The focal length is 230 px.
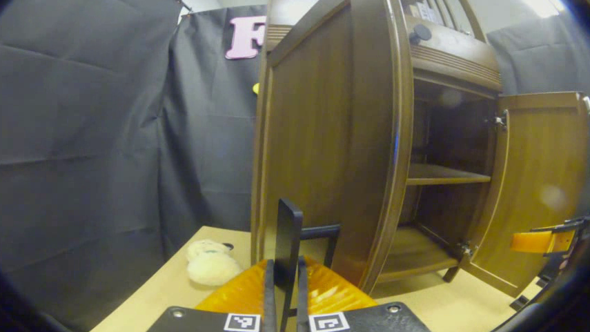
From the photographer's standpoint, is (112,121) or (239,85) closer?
(112,121)

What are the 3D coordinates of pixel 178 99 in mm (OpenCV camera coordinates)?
(-669, -428, 1086)

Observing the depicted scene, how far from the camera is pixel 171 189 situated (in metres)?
1.08

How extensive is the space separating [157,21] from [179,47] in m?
0.28

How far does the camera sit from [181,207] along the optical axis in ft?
3.55

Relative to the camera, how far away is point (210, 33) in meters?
1.13

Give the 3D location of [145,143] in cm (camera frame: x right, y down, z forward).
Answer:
(-78.5, -12.1, 97.0)

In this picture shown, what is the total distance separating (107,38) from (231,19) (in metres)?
0.85

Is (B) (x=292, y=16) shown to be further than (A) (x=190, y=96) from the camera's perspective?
No

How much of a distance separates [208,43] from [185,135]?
2.305ft

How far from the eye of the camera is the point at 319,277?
0.12 m

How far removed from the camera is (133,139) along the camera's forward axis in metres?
0.89

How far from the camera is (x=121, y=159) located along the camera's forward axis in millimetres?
824

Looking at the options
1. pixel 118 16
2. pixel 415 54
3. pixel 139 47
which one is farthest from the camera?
pixel 139 47

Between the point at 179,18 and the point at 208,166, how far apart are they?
1.26 meters

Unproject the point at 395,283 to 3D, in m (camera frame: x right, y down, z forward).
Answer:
(0.302, 0.400, 0.521)

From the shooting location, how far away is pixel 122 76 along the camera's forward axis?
76.7 centimetres

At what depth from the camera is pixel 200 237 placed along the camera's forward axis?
887 mm

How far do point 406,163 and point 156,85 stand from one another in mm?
1338

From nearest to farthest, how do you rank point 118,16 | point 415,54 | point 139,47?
1. point 415,54
2. point 118,16
3. point 139,47

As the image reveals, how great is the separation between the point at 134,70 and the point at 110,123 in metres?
0.36

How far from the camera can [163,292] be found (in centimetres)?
43.3

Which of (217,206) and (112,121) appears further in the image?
(217,206)
